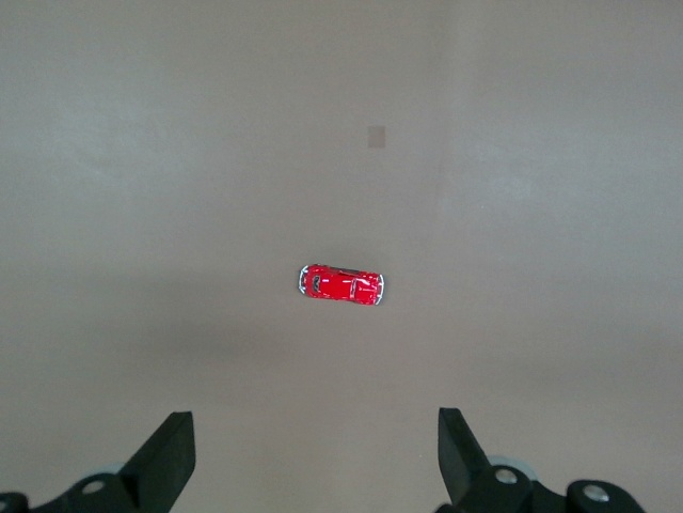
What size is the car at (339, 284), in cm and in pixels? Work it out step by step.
Real size ~ 12.0 cm
Endpoints: (299, 278), (383, 291)
Size in pixels = sqrt((383 - 299)**2 + (291 - 278)**2) = 85 px
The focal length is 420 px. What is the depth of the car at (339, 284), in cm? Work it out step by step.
Depth = focal length * real size / size in pixels = 420 * 12.0 / 85 = 59.3 cm
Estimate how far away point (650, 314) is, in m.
0.600
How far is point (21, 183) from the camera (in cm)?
57.8
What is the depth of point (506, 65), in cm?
55.8
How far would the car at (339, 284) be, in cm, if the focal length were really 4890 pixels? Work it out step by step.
Depth = focal length * real size / size in pixels = 4890 * 12.0 / 85 = 690.4 cm
